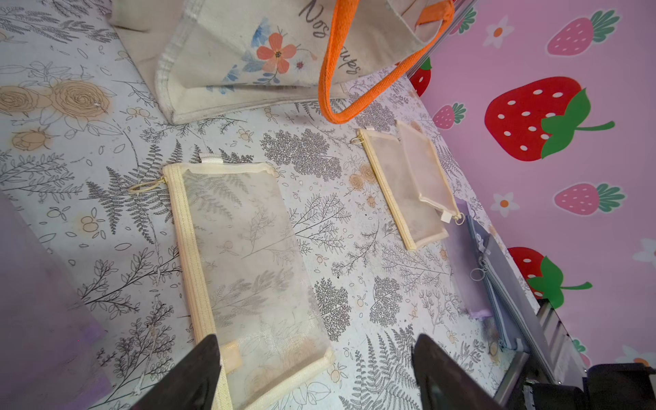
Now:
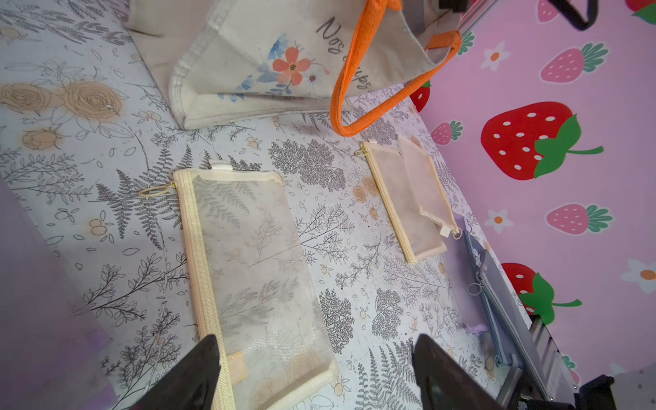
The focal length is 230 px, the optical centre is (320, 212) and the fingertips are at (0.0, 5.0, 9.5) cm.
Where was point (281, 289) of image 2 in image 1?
[276, 279]
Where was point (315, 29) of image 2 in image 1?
[298, 12]
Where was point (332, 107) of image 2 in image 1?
[320, 94]
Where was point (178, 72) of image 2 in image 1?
[162, 66]
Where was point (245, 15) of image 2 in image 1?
[223, 1]
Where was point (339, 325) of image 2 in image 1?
[335, 313]
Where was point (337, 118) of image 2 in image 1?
[326, 105]
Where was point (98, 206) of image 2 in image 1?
[89, 203]
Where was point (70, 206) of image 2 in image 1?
[61, 204]
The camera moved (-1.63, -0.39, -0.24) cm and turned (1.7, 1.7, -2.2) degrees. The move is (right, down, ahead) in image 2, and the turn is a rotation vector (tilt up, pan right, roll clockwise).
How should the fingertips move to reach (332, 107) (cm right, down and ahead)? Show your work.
Same point in image 1: (320, 94)
Lens distortion: small, but non-square pixels can throw off triangulation
Depth by eye ≈ 25.4 cm
Right of the camera ≈ 1.4 cm
Down from the camera ≈ -10.9 cm
Offset = (right, down, depth) - fingertips = (1.4, -10.9, 25.4) - (0.0, 5.0, 9.5) = (1.4, -15.9, 15.9) cm
Between the fingers? no
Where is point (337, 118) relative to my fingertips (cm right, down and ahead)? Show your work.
Same point in image 1: (326, 105)
Lens distortion: small
Corrected for the turn = (326, 105) rotated by (-1.7, -1.7, 2.2) degrees = (323, 113)
Parallax in x = 323 - 337 = -14 px
Pixels from centre = 323 - 320 = 3 px
Depth = (focal length * move right - pixels from centre * move ahead) / parallax = (230 * (-1.63) - 3 * (-0.24)) / (-14) = (-374.9 - (-0.72)) / (-14) = -374.18 / (-14) = 26.7 cm
Right of the camera ≈ 1.9 cm
Down from the camera ≈ -10.2 cm
Offset = (right, down, depth) - fingertips = (1.9, -10.2, 26.7) - (0.0, 5.0, 9.5) = (1.9, -15.2, 17.2) cm
Between the fingers? no
